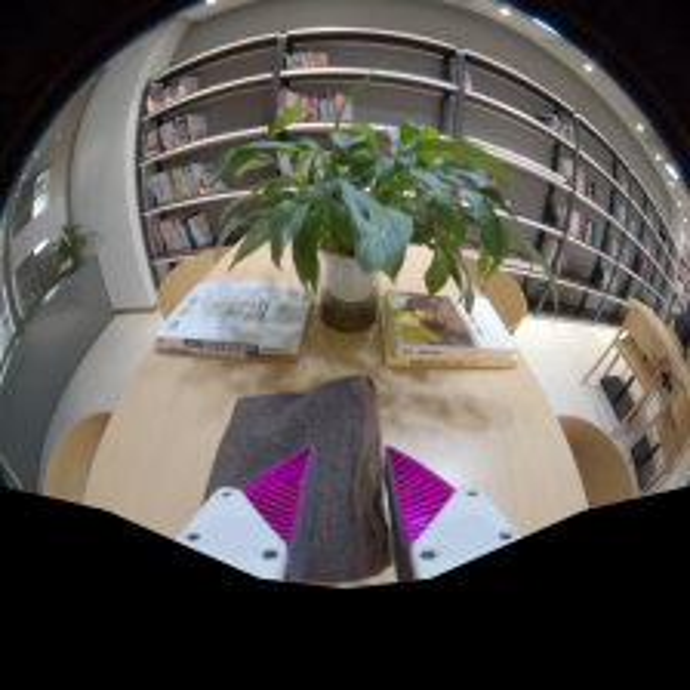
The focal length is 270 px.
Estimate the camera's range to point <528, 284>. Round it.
around 205 cm
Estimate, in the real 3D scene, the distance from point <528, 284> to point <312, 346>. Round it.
around 246 cm
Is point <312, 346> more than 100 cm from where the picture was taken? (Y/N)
N
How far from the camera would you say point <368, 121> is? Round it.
around 129 cm
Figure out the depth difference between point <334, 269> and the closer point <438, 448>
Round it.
around 10 cm
